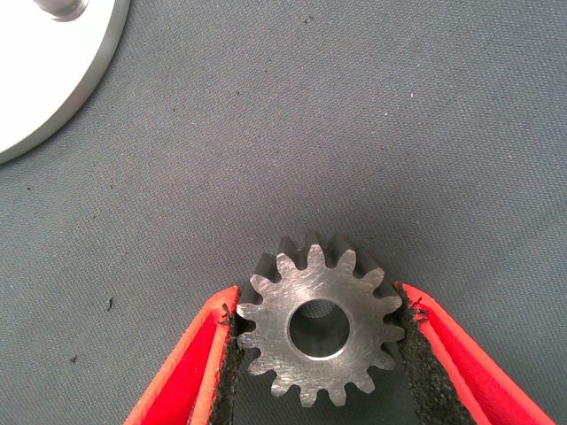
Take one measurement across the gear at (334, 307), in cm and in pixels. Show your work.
True size ≈ 3.6 cm
Opposite edges: (276, 375), (374, 263)
Size in the image = sqrt((374 - 276)^2 + (375 - 263)^2) = 149 px
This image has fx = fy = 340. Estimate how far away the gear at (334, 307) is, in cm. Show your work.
Depth = focal length * true size / size in the image = 340 * 3.6 / 149 = 8.2 cm
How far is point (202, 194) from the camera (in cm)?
10.6
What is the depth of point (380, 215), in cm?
10.5
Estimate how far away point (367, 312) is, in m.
0.08
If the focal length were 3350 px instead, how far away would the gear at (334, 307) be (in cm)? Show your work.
Depth = focal length * true size / size in the image = 3350 * 3.6 / 149 = 80.9 cm
